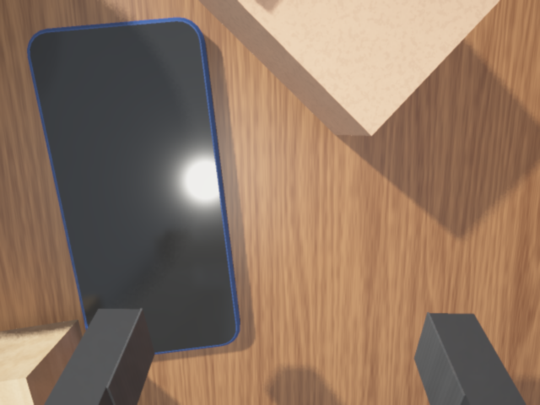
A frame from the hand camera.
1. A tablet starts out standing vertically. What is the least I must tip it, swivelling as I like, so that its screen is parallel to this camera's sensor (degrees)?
79
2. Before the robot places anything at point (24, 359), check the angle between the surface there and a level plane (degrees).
90
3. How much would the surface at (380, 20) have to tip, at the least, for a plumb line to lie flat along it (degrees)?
90
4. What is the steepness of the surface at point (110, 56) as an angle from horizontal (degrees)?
0
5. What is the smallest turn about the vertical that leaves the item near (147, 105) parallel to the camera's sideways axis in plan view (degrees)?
84
